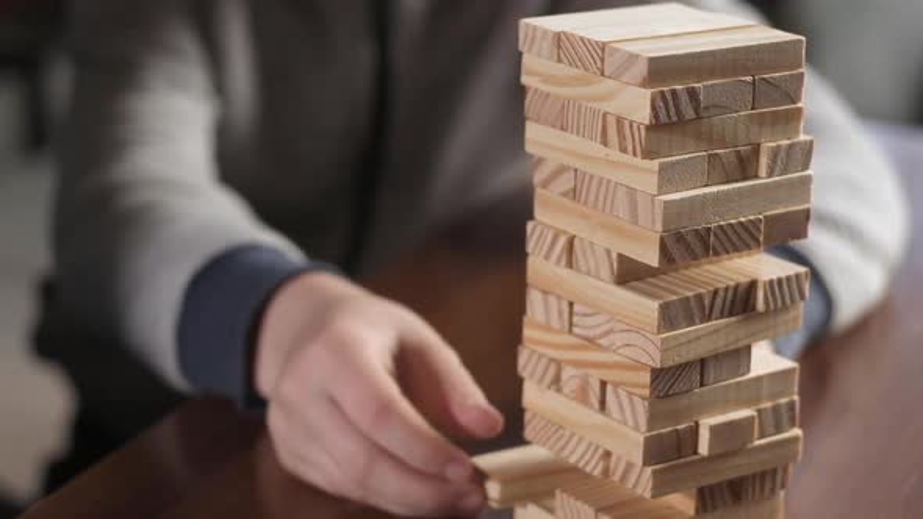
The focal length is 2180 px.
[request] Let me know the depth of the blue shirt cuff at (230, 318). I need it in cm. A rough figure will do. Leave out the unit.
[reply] 82
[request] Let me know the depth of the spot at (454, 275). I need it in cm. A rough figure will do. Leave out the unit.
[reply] 94
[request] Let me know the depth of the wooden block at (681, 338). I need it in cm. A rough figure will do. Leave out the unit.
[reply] 66
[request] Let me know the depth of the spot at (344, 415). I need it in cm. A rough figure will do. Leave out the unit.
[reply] 74
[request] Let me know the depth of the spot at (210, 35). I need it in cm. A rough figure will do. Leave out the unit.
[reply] 103
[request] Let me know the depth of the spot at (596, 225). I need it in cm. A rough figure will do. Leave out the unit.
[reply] 66
